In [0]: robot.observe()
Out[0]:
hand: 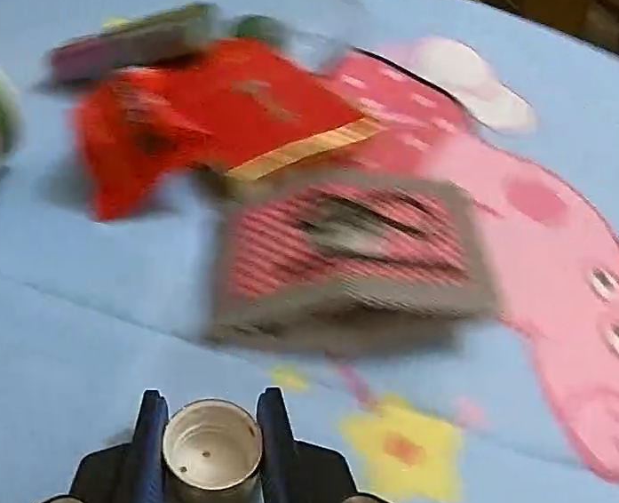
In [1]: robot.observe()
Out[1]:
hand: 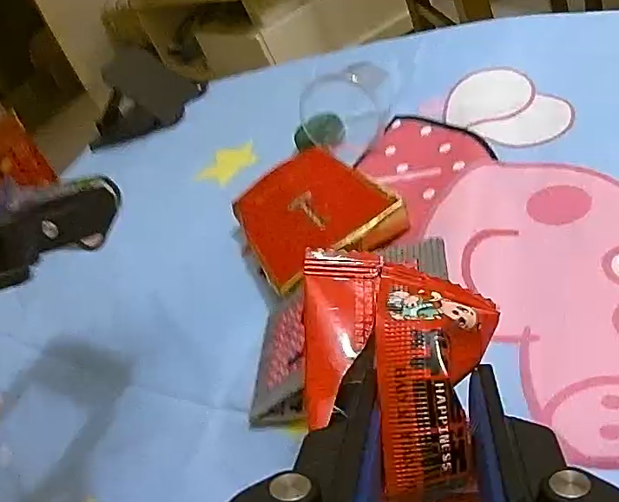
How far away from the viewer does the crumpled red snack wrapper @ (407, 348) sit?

About 11.3 cm

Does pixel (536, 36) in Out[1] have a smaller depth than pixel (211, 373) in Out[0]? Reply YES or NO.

NO

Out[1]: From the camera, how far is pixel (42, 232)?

About 17.7 cm

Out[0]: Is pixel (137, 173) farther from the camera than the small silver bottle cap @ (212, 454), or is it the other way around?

Pixel (137, 173)

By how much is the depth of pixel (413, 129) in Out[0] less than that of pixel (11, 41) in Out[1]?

270.4 cm

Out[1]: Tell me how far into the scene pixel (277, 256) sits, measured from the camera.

About 24.2 cm

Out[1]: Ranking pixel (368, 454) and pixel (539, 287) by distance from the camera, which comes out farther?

Pixel (539, 287)

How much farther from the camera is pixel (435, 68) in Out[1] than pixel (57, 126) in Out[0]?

13.7 cm

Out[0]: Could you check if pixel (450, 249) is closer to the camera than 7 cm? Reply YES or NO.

NO

